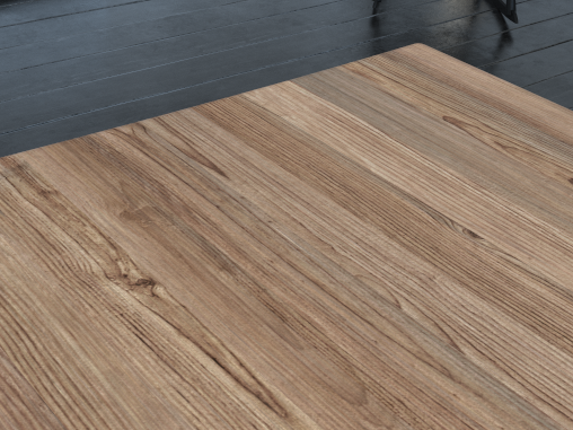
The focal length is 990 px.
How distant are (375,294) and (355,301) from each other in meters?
0.02

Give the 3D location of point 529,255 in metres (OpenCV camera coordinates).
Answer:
(0.24, 0.04, 1.03)

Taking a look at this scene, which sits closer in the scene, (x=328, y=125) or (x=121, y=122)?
(x=328, y=125)

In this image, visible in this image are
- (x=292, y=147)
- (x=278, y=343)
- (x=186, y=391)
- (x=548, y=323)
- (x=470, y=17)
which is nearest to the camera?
(x=186, y=391)

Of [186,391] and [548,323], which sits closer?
[186,391]

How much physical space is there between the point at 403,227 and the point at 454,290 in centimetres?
11

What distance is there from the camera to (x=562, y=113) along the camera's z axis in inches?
52.1

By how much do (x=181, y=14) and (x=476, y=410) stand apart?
2835mm

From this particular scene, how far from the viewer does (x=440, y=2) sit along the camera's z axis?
386 cm

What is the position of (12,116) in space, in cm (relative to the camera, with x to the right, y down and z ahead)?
(-75, -26, 268)

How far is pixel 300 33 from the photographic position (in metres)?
3.43

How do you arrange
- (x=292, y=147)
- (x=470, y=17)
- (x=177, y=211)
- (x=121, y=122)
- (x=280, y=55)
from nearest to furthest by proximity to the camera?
1. (x=177, y=211)
2. (x=292, y=147)
3. (x=121, y=122)
4. (x=280, y=55)
5. (x=470, y=17)

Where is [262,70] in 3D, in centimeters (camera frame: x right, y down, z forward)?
(-7, -45, 312)

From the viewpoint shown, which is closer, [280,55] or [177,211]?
[177,211]

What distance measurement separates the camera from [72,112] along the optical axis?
274 centimetres

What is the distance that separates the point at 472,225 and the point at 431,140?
0.60 ft

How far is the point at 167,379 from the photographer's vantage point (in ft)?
2.67

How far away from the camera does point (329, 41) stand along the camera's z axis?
134 inches

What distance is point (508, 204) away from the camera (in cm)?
111

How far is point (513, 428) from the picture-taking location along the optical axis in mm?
821

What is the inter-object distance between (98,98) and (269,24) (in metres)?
0.88

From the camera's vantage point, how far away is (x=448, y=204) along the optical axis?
43.3 inches

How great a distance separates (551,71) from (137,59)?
1.37 meters
